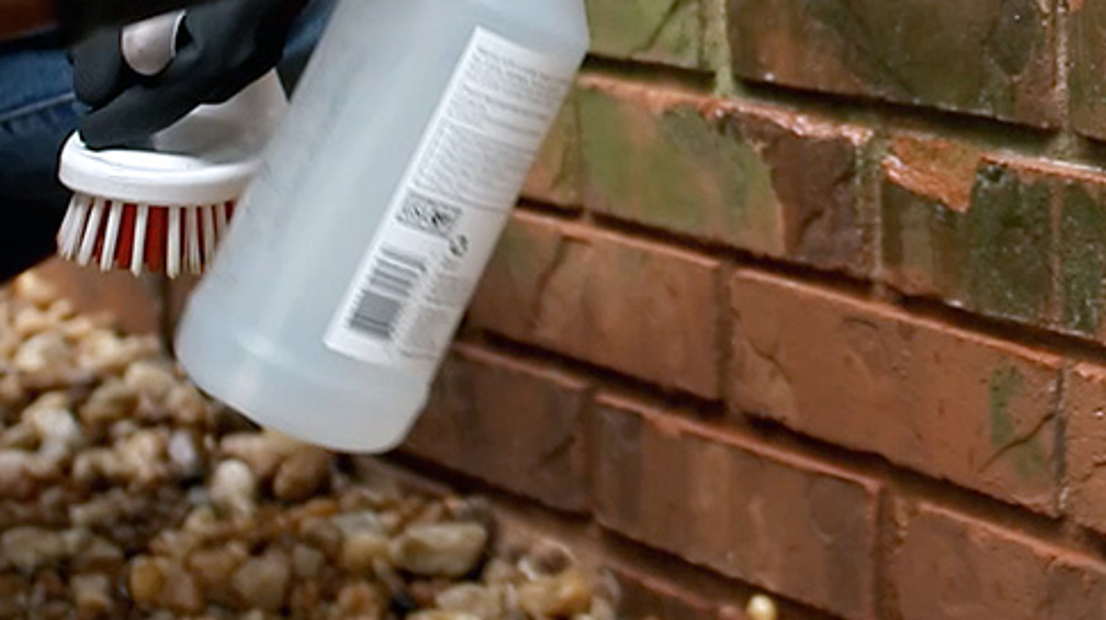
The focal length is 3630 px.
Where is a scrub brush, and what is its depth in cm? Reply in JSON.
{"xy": [165, 174], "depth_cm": 129.4}
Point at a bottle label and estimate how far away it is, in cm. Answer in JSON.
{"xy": [450, 204], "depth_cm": 123.6}
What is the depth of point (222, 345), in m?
1.26
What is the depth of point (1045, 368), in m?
1.41
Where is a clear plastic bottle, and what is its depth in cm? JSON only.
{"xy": [391, 176], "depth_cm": 123.8}
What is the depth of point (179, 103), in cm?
128.7
